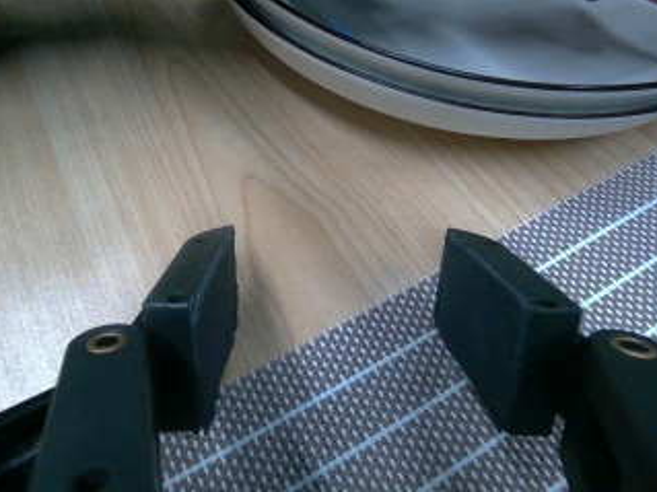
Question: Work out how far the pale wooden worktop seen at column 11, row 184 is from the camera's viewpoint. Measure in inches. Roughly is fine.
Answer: The distance between the lens and the pale wooden worktop seen at column 11, row 184 is 5 inches.

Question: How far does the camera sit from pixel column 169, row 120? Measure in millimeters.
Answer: The distance from the camera to pixel column 169, row 120 is 137 millimeters.

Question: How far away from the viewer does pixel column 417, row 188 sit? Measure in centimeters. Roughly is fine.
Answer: The range from the camera to pixel column 417, row 188 is 13 centimeters.

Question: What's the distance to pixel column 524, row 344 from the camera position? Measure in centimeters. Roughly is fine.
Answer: The camera is separated from pixel column 524, row 344 by 7 centimeters.

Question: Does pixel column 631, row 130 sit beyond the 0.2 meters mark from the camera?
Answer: no

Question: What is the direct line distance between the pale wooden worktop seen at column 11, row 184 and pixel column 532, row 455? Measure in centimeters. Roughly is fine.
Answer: The real-world distance between the pale wooden worktop seen at column 11, row 184 and pixel column 532, row 455 is approximately 15 centimeters.

